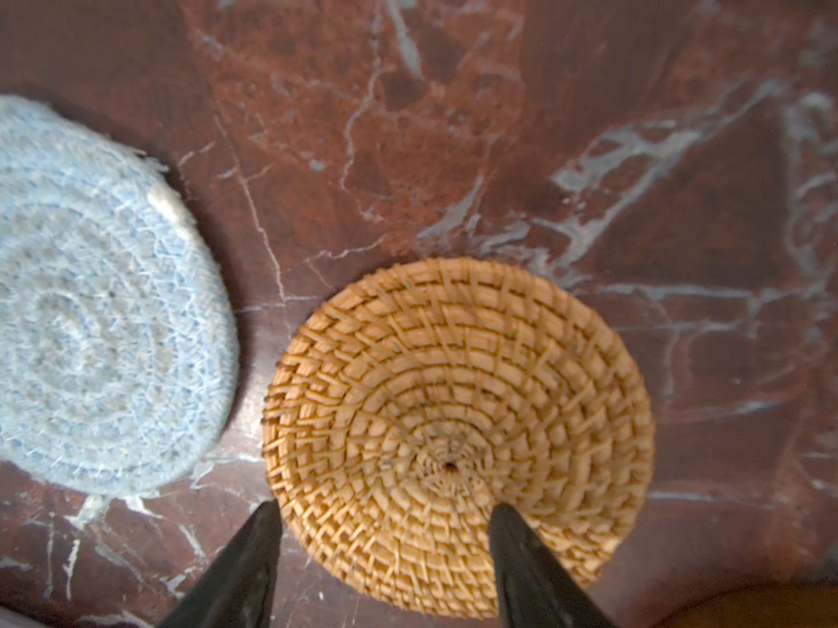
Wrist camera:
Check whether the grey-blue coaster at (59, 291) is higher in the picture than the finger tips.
yes
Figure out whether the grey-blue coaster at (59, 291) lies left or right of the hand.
left
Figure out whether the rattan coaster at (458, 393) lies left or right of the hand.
right
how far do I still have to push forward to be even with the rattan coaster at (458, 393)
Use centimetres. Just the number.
1.3
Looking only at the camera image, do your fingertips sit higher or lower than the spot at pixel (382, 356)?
lower
